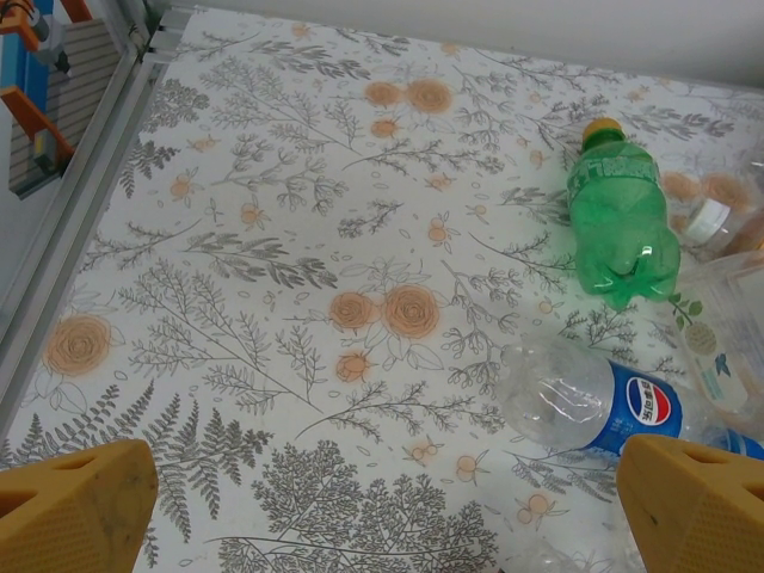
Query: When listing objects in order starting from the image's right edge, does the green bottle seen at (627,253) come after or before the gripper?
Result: Before
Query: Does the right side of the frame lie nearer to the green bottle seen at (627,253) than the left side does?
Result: Yes
